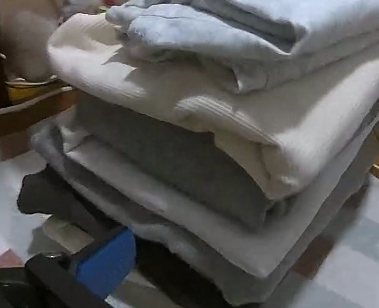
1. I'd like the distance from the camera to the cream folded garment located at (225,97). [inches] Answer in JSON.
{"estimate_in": 9.2}
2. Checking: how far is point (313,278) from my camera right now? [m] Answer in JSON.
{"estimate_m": 0.446}
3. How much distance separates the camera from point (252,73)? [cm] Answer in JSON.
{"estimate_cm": 22.4}
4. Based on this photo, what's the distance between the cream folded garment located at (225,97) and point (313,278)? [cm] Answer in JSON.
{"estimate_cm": 30.8}
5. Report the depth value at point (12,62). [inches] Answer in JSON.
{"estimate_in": 22.9}
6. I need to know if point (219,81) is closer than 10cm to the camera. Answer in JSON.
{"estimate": false}
